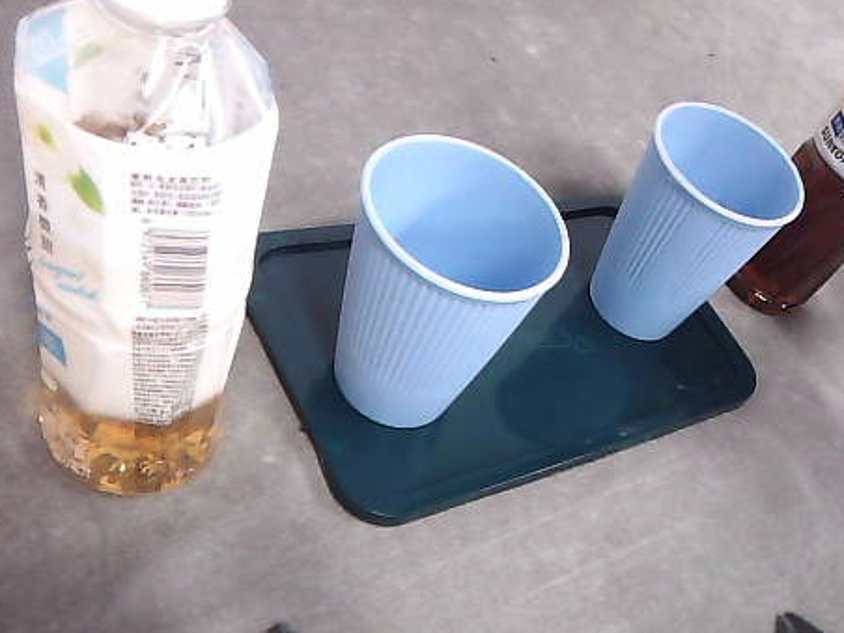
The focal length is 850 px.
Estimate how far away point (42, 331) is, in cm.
27.0
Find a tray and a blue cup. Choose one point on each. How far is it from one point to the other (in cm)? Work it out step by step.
Tray: pixel (572, 391), depth: about 44.6 cm
Blue cup: pixel (688, 251), depth: about 42.2 cm
Gap in the image plane: about 8.9 cm
Depth gap = 44.6 - 42.2 = 2.4 cm
Distance = sqrt(gap in the image plane^2 + depth gap^2) = sqrt(8.9^2 + 2.4^2) = 9.2 cm
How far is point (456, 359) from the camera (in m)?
0.343
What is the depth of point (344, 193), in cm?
46.1
